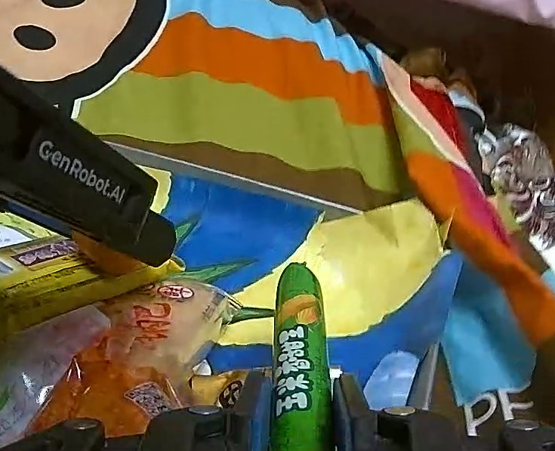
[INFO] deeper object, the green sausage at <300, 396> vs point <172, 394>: point <172, 394>
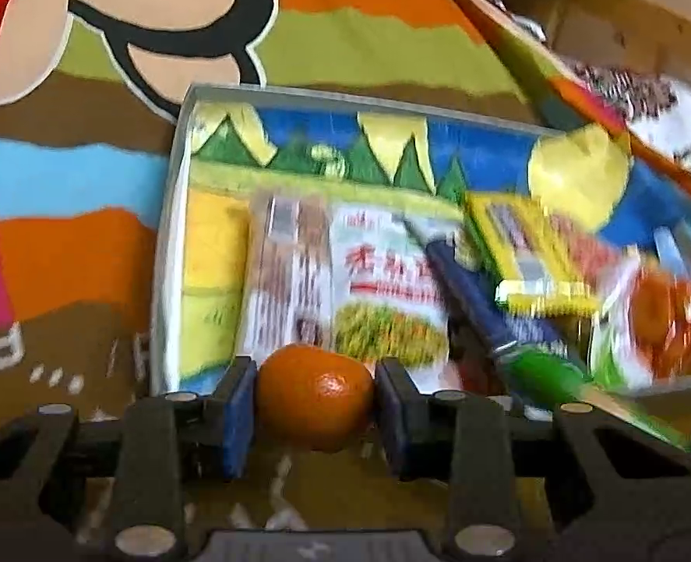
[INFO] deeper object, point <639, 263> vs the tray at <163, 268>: point <639, 263>
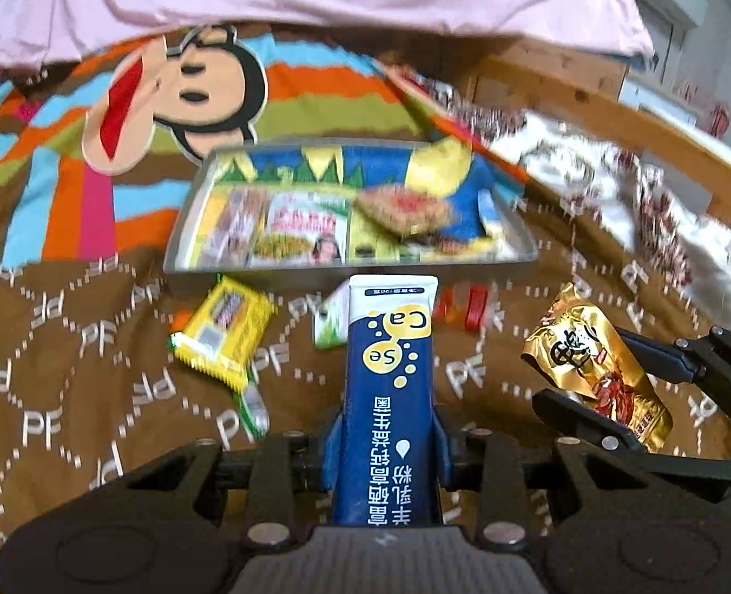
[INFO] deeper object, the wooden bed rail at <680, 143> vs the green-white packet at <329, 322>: the wooden bed rail
